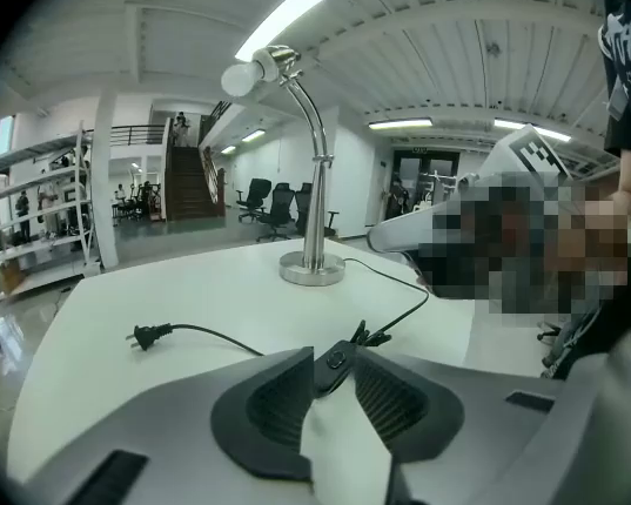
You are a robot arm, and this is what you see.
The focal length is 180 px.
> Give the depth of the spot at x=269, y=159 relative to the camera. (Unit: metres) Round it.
4.46 m
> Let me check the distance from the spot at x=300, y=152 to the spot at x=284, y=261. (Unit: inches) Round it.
158 in
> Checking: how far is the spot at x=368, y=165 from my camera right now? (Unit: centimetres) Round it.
398 cm
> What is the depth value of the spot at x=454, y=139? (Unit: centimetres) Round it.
315 cm
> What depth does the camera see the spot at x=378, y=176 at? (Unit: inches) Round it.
174 in
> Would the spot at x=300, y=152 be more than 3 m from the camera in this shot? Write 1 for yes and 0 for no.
1
